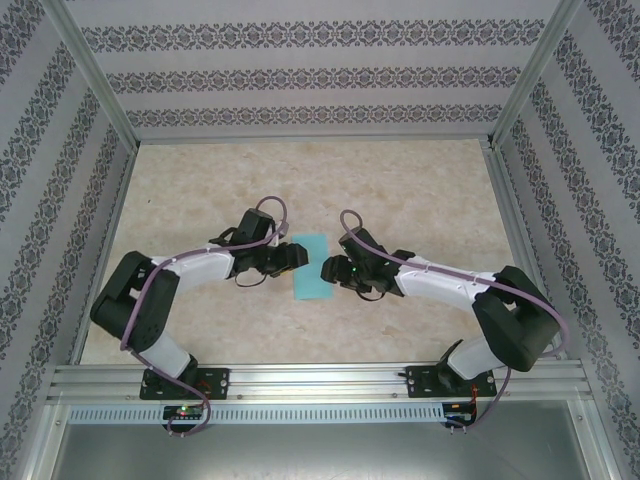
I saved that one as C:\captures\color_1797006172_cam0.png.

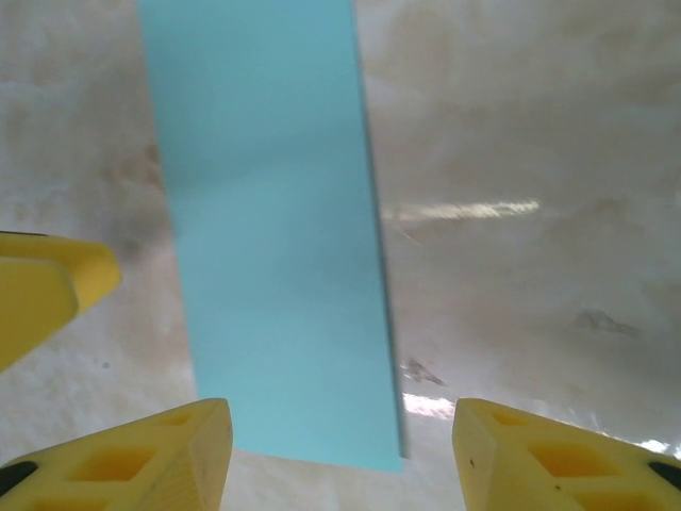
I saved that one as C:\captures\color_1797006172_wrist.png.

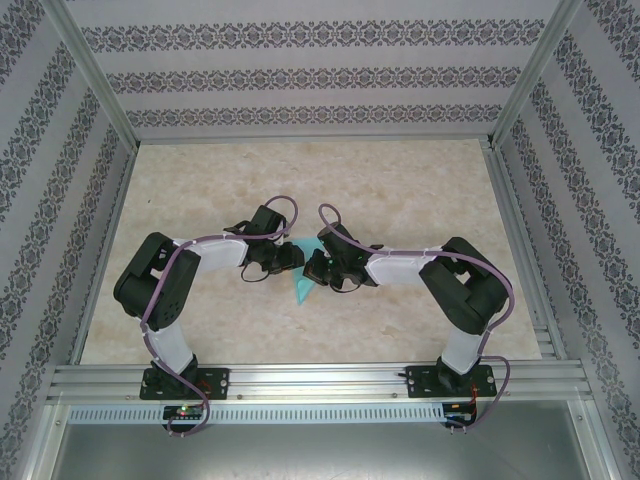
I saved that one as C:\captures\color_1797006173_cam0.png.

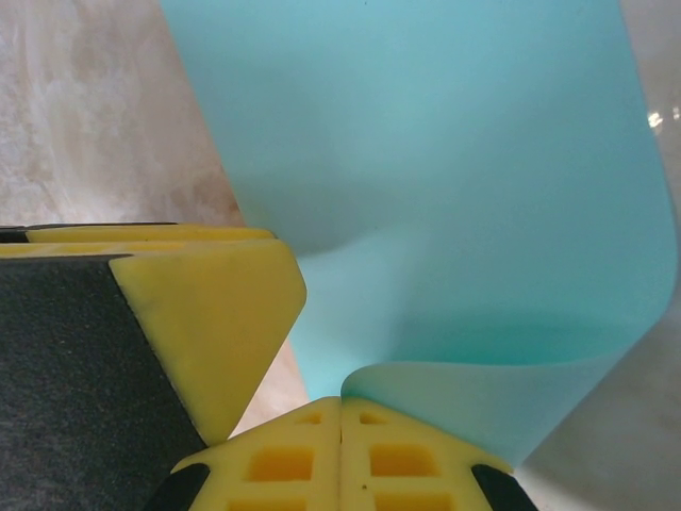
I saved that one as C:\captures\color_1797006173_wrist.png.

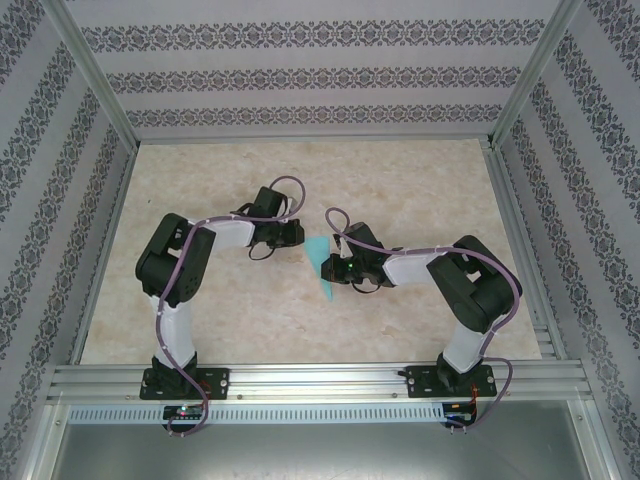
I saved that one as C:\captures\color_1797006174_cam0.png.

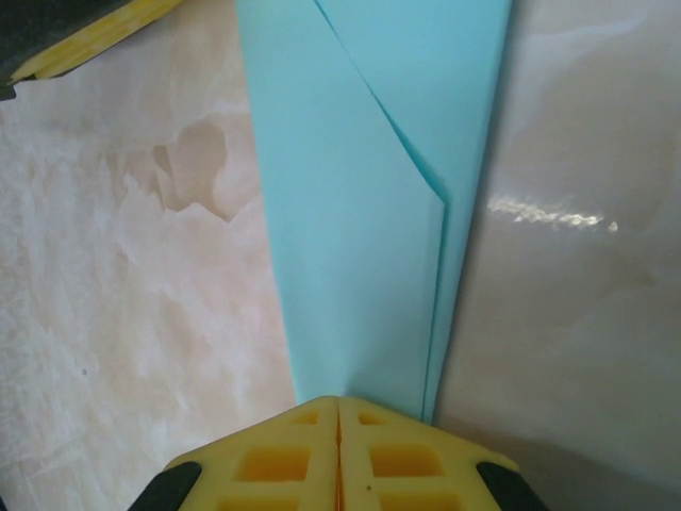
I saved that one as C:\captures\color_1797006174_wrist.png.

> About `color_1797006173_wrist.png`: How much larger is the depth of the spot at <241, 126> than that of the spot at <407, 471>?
Approximately 4.0 cm.
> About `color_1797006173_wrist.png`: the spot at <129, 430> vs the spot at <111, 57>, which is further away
the spot at <111, 57>
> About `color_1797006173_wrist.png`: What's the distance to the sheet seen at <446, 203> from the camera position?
The sheet seen at <446, 203> sits about 8.1 cm away.
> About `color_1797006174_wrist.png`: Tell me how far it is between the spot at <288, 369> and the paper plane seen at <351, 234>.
roughly 3.9 cm
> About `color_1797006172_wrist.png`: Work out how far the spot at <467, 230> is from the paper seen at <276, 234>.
Roughly 6.8 cm in a straight line.
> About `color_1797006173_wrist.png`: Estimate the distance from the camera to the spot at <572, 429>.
That's 7.6 cm.
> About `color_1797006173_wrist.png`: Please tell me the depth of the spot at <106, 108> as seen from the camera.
That's 16.1 cm.
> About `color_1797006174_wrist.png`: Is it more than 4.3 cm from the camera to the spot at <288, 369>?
Yes.
